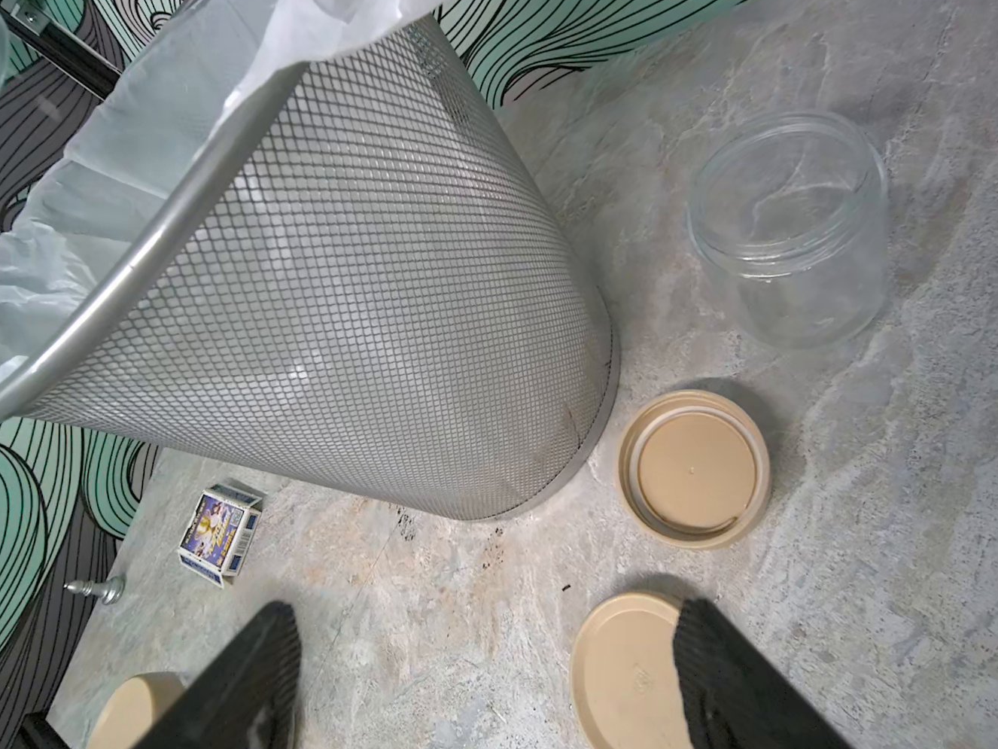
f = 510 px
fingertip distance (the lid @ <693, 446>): 24.0 centimetres.
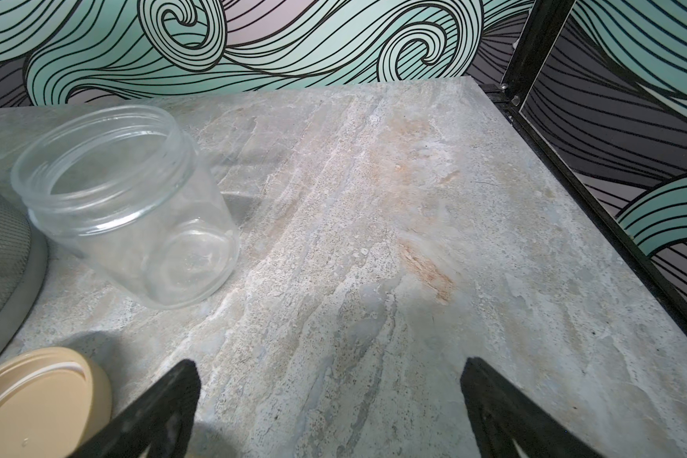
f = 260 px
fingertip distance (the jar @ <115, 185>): 11.9 centimetres.
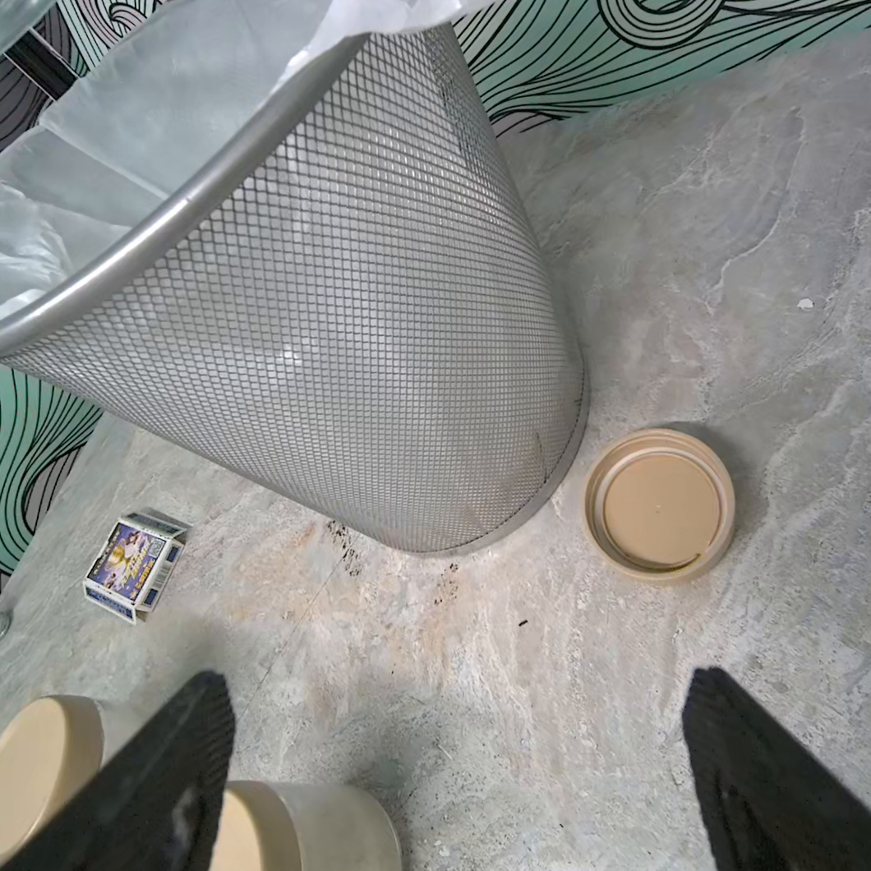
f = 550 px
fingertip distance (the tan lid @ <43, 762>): 34.8 centimetres.
